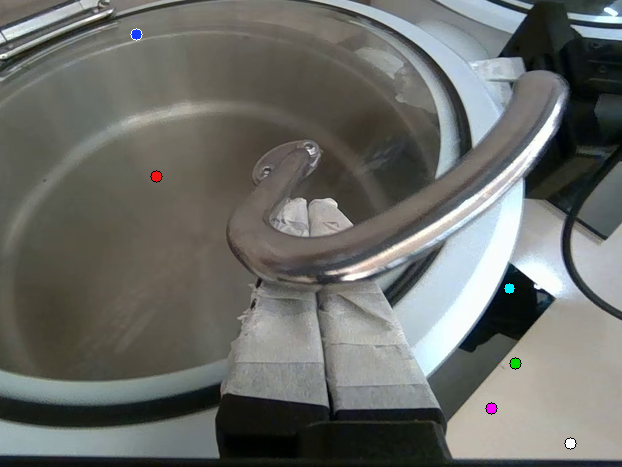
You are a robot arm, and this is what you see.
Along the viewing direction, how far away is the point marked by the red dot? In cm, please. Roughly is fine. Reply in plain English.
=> Roughly 35 centimeters from the viewpoint.
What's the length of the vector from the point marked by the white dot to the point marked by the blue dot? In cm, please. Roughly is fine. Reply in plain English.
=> About 46 centimeters.
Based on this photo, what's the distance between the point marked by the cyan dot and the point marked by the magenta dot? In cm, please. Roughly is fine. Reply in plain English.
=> I get 10 centimeters.
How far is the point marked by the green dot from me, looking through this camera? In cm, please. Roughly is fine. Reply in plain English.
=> About 35 centimeters from the camera.
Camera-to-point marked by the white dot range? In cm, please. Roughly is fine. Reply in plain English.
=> Maybe 32 centimeters.
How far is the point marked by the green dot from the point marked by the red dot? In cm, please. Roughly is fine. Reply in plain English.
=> Just about 33 centimeters.
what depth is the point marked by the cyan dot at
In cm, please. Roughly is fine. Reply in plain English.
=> It's roughly 37 centimeters from the lens.
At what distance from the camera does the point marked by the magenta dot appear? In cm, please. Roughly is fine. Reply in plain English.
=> I'd estimate 33 centimeters.
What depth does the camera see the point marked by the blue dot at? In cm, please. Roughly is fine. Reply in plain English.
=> It's 33 centimeters away.
